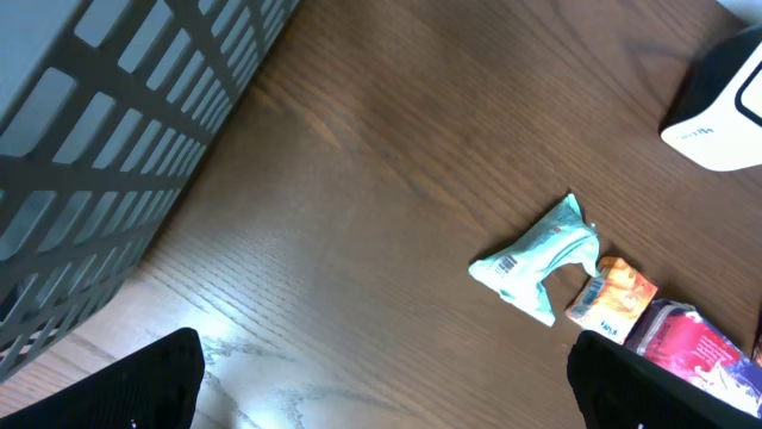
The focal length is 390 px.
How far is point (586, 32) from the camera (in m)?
0.388
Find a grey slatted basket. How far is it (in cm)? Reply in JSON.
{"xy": [136, 81], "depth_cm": 14.4}
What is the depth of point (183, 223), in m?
0.326
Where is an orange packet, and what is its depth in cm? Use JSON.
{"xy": [607, 308], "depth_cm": 36.2}
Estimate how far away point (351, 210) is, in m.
0.351
